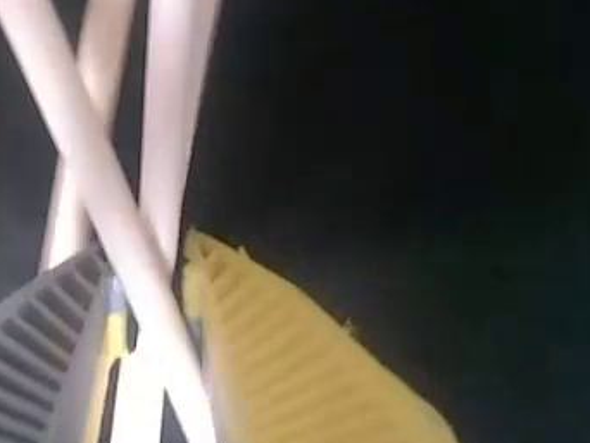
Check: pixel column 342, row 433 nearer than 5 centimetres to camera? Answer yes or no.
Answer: No
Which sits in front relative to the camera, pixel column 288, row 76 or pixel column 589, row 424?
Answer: Pixel column 288, row 76
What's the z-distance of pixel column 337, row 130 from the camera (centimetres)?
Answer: Approximately 12.0 centimetres
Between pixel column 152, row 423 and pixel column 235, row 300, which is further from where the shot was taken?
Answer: Pixel column 152, row 423
